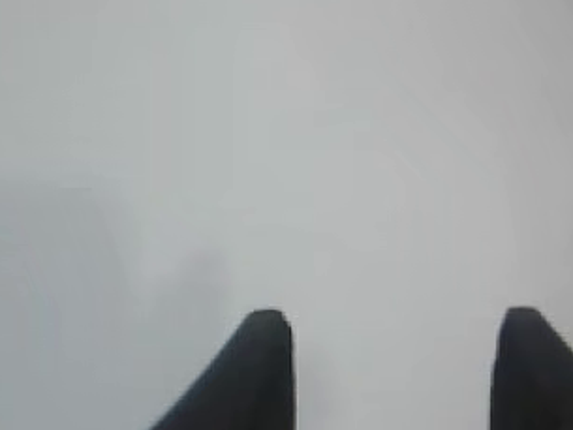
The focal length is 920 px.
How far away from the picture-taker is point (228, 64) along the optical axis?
18.32 inches

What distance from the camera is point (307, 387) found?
36.4 cm

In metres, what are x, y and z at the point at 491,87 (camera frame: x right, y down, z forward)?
(0.098, -0.061, 0.431)

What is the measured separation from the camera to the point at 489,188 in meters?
0.400

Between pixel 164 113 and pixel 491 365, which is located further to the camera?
pixel 164 113

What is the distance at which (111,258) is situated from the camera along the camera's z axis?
41.2 cm

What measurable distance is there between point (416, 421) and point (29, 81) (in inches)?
10.37

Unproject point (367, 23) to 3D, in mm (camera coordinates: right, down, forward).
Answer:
(41, -98, 467)

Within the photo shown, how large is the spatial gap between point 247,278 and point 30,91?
163 mm

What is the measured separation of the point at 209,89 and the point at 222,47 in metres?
0.028

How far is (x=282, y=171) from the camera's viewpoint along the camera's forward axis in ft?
1.386

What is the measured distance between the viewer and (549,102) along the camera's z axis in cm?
42.1

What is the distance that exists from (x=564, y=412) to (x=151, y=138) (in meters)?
0.371

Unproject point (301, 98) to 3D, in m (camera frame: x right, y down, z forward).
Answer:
(0.007, -0.056, 0.446)

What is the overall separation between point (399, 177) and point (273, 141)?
63 mm

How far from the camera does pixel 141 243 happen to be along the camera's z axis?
414 mm

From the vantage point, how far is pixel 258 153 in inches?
16.96

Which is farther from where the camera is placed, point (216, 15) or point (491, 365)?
point (216, 15)

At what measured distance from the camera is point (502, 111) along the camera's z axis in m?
0.422

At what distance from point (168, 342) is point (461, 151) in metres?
0.152
